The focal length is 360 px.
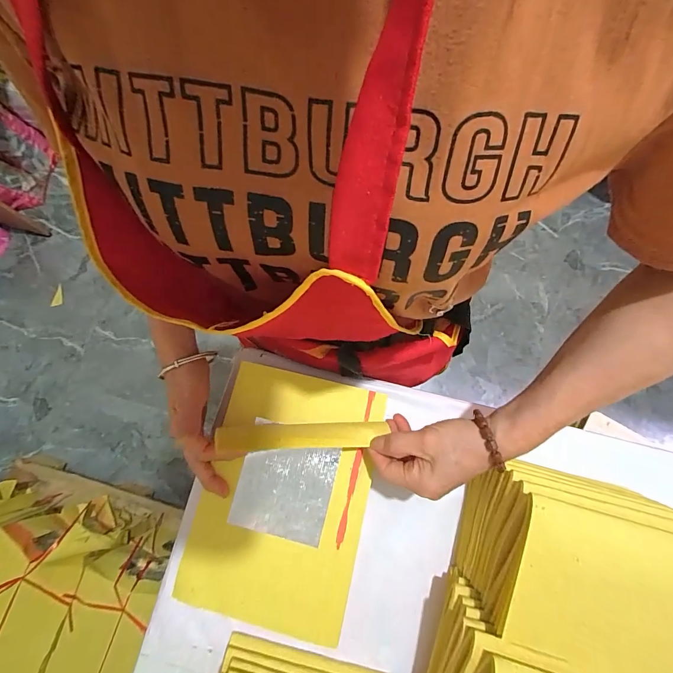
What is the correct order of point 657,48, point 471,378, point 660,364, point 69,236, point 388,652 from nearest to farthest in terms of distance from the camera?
point 657,48 < point 660,364 < point 388,652 < point 471,378 < point 69,236

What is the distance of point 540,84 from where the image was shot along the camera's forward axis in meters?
0.12

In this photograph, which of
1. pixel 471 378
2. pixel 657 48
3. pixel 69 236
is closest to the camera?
pixel 657 48

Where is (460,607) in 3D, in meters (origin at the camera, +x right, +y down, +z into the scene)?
(0.110, 0.239, 0.317)

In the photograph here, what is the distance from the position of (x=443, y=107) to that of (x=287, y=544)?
35.9 cm

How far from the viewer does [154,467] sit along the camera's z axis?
1264 millimetres

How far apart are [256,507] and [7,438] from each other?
60.13 inches

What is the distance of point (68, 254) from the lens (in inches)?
58.54

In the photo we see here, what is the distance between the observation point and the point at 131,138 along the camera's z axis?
0.492ft

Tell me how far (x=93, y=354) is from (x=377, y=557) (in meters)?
1.38

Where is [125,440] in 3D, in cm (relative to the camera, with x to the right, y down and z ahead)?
(-76.0, 37.3, 129.5)

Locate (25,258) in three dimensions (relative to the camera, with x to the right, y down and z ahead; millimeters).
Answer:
(-1282, -323, 1486)

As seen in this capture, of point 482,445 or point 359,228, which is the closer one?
point 359,228

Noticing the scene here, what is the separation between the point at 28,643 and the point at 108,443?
23.11 inches

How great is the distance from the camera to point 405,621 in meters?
0.36

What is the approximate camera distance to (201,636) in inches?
14.22

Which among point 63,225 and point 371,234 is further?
point 63,225

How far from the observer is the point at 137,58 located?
136mm

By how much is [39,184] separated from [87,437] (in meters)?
1.12

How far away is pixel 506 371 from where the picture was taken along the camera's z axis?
4.289 feet

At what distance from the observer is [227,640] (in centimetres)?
36.3

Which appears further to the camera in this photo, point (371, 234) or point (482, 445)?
point (482, 445)

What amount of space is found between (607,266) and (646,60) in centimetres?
155.4
